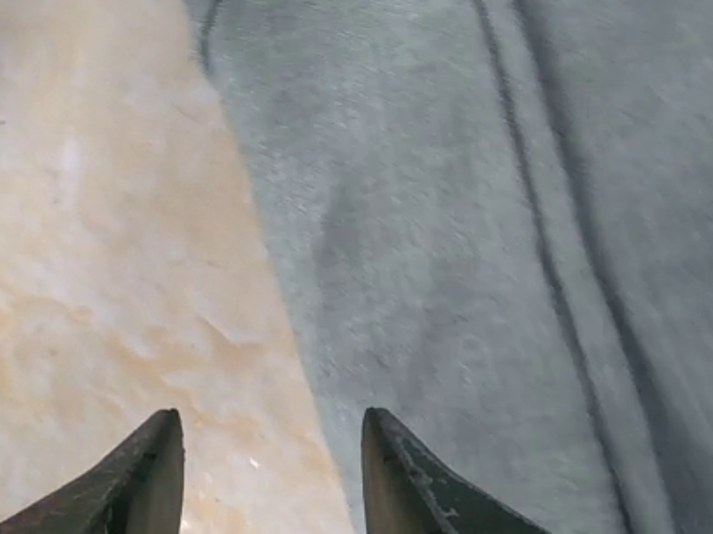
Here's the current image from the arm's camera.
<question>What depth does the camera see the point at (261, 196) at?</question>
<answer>Around 20.8 centimeters</answer>
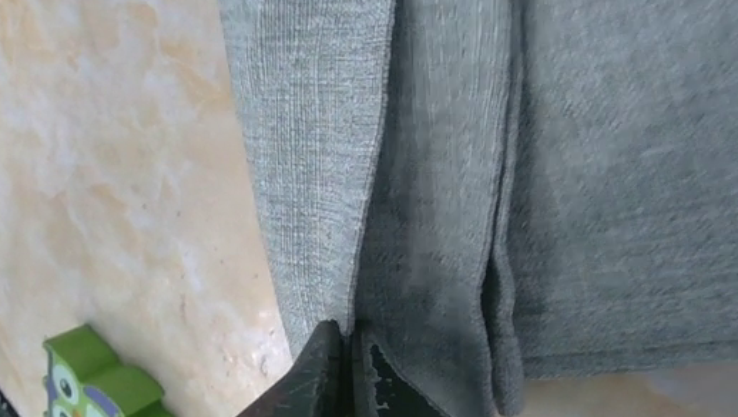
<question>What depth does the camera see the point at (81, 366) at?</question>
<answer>Around 23.7 centimeters</answer>
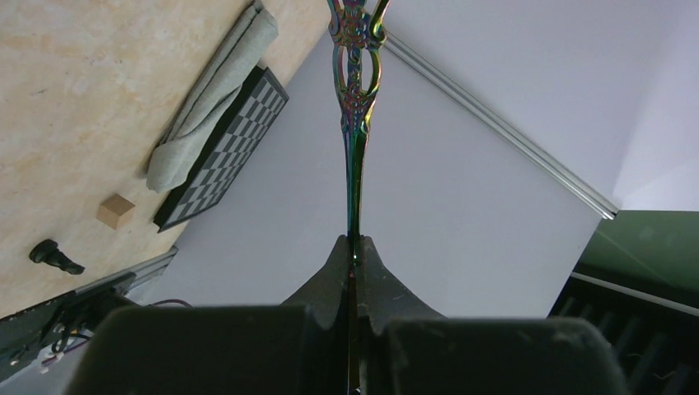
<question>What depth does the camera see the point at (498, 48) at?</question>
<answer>Around 77.2 centimeters</answer>
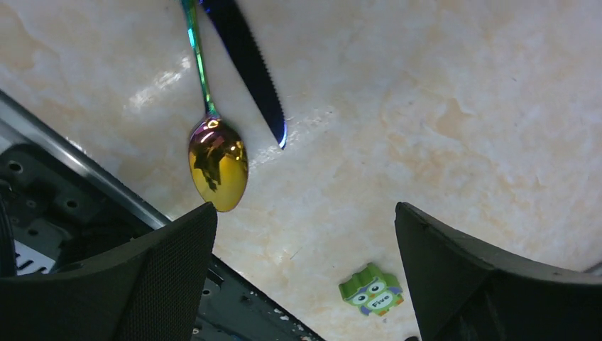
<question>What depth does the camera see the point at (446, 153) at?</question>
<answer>Around 27.3 centimeters</answer>
